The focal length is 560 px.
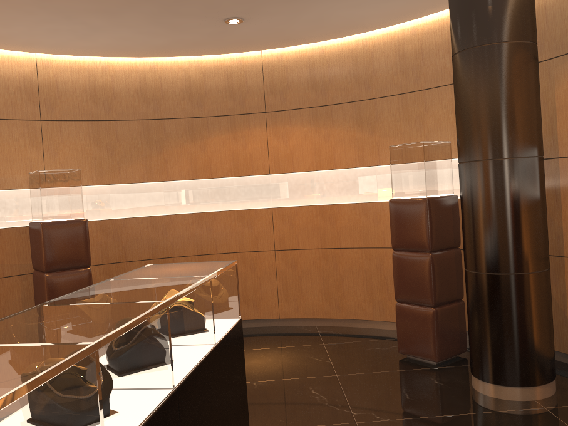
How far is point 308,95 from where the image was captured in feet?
21.3

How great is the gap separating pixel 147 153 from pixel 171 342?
4.59 meters

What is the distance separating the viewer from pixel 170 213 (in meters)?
6.67

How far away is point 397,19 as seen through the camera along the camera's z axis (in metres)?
5.64

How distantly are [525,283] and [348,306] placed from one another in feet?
8.80

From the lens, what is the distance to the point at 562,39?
14.9ft

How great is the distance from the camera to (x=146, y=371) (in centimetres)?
205

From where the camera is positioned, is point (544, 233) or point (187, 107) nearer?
point (544, 233)

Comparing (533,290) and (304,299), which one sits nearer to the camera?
(533,290)

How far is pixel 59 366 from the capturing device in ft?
4.87

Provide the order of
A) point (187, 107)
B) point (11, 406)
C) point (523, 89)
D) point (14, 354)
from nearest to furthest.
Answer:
point (11, 406) < point (14, 354) < point (523, 89) < point (187, 107)

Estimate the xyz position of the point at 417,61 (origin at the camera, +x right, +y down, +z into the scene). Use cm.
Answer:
(140, -159, 582)

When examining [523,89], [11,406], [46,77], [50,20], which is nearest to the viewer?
[11,406]

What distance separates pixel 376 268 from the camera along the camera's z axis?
6290mm

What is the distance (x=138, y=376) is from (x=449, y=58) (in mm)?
4698

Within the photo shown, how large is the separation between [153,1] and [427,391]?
389 cm

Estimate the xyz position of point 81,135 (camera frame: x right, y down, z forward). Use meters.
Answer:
(-2.32, -0.89, 6.29)

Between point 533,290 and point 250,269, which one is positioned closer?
point 533,290

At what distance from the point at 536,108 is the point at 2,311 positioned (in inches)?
213

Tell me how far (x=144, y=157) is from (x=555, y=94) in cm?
438

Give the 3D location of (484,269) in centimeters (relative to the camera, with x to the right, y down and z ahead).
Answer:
(149, 42, 416)

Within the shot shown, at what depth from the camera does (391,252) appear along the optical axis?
20.3ft

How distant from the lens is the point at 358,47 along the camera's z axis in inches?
245
